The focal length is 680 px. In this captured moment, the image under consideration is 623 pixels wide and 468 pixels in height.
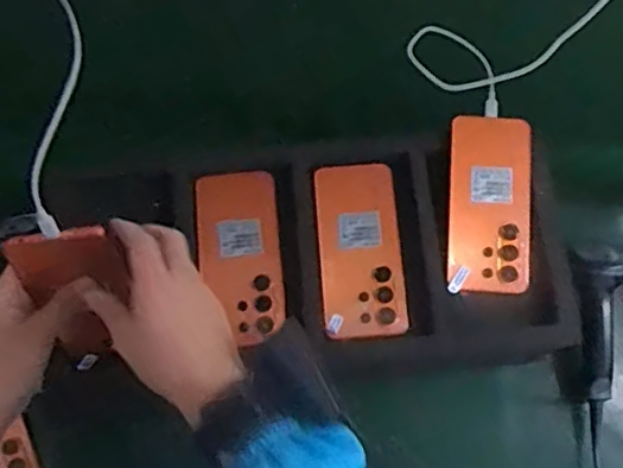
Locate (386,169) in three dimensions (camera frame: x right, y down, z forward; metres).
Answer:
(0.074, -0.064, 0.663)

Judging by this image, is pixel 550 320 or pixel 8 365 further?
pixel 550 320

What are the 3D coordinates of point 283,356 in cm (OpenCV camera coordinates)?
(-1.9, 8.2, 45.6)

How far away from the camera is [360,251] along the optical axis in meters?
0.642

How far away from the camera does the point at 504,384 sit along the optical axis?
0.709 metres

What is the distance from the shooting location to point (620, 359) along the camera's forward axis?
2.333 feet

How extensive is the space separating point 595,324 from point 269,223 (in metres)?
0.342

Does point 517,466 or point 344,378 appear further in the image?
point 517,466

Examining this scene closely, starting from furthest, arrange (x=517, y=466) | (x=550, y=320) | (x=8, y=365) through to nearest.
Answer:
(x=517, y=466) → (x=550, y=320) → (x=8, y=365)

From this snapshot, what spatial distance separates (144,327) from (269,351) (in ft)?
0.282

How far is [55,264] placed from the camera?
20.97 inches

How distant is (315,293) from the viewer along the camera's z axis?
0.634 metres

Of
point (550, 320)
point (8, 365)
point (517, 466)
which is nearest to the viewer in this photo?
point (8, 365)

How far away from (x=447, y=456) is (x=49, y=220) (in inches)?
17.99

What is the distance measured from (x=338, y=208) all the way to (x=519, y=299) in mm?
190

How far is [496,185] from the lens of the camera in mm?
642

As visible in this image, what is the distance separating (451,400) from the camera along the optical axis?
2.328ft

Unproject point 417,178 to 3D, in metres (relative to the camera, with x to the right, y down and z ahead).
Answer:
(0.103, -0.054, 0.657)

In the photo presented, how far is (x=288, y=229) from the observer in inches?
25.73

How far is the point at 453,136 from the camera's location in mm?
648

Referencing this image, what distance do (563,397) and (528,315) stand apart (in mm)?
145

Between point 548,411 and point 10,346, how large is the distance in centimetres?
51.8

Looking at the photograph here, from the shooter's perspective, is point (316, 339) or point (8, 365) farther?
point (316, 339)
